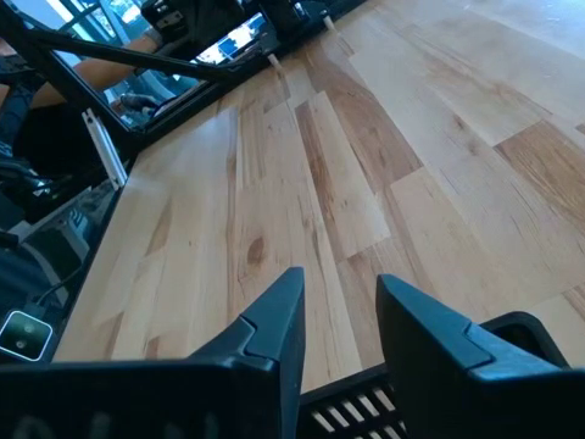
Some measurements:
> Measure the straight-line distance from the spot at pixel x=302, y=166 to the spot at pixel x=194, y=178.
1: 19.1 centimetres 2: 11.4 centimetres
1
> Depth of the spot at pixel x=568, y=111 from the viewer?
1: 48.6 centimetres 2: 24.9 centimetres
2
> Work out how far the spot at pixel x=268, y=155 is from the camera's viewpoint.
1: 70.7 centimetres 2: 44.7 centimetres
2
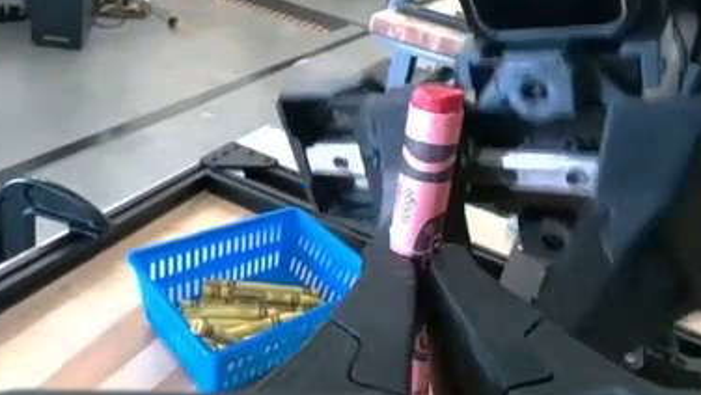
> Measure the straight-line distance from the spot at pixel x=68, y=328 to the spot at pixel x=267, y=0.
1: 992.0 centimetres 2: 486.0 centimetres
2
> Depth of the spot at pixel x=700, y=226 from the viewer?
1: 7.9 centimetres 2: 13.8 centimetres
2
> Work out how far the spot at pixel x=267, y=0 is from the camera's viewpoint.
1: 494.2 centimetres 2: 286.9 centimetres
1
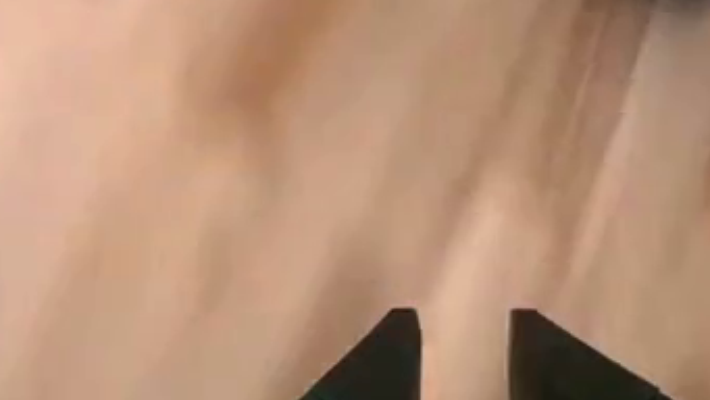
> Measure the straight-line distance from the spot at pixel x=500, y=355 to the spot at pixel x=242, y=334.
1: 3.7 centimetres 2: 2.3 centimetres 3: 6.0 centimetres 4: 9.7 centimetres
4
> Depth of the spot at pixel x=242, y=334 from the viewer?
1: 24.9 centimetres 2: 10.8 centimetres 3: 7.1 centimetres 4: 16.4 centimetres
1
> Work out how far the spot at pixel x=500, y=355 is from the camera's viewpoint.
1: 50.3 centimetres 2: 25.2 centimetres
2
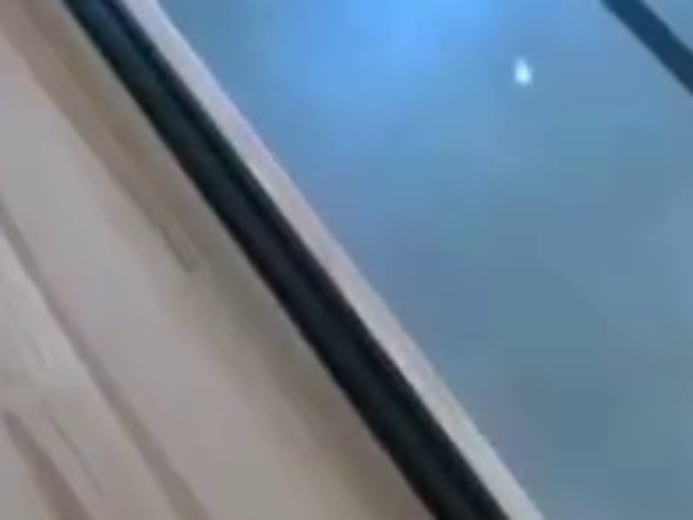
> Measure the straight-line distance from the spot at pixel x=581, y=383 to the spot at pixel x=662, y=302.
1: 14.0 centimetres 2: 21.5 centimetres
2
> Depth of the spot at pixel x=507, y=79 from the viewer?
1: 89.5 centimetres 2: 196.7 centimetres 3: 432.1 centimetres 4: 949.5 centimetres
2
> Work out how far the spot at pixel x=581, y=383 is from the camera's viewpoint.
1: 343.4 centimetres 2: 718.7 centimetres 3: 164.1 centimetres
3
